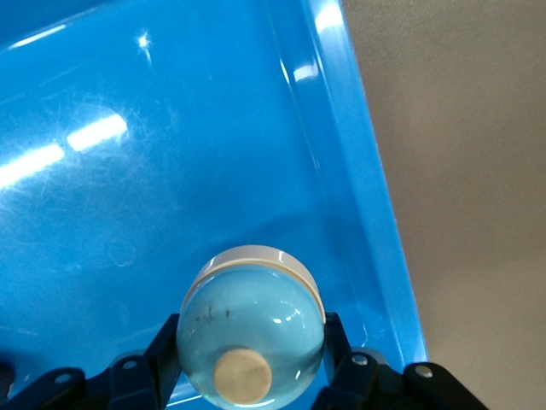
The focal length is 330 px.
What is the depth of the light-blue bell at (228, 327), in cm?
12.3
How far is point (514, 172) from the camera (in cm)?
17.4
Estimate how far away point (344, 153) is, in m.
0.137
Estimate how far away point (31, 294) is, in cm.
18.7
